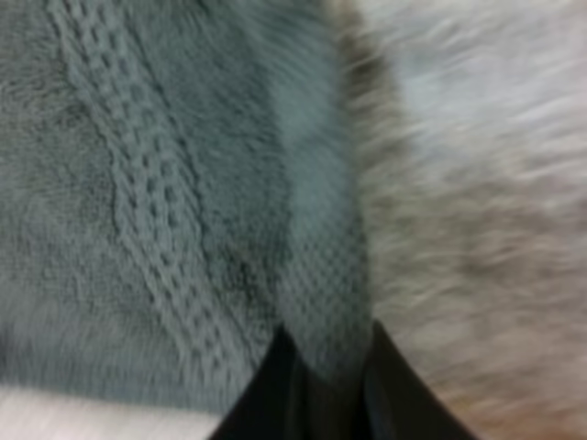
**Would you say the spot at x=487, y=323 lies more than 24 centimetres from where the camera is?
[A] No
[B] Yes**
[A]

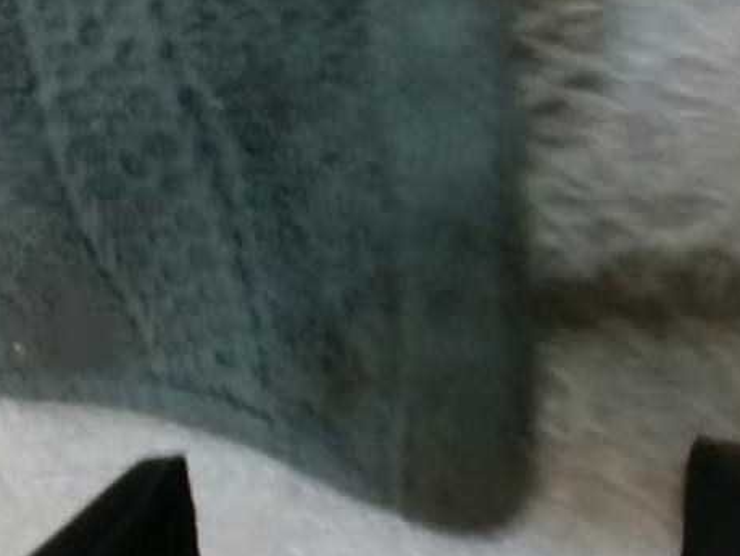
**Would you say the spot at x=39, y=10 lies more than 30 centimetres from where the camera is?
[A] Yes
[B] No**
[B]

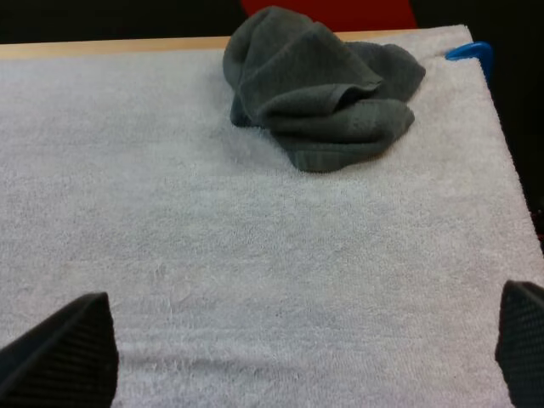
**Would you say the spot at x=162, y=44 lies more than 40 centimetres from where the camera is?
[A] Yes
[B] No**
[A]

